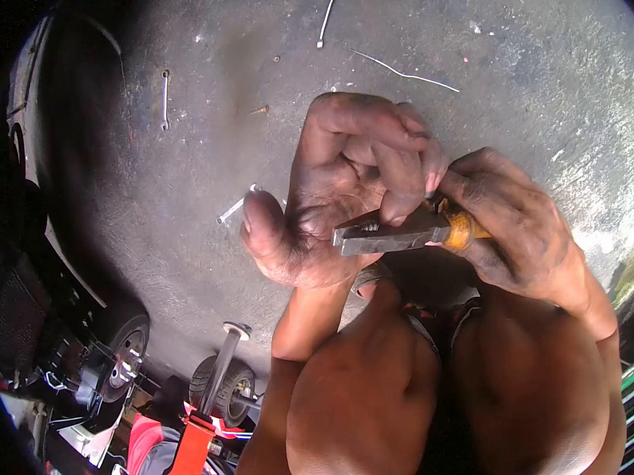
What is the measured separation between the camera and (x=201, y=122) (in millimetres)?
433

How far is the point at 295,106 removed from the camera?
38.3 centimetres

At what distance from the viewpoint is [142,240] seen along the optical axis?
29.77 inches

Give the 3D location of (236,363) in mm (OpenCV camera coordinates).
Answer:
(-441, 658, 1117)

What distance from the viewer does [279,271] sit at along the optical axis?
12.5cm

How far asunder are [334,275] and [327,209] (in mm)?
41

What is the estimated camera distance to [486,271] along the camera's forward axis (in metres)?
0.139

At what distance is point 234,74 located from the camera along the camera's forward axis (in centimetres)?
36.2

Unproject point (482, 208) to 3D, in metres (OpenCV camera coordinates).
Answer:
(0.091, -0.017, 0.111)

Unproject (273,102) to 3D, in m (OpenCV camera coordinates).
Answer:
(-0.082, -0.243, 0.386)

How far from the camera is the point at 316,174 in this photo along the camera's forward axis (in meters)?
0.119

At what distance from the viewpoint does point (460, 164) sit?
5.97 inches

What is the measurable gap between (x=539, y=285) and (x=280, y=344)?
0.963 feet

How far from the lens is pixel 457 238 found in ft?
0.390

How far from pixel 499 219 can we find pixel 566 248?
68 mm
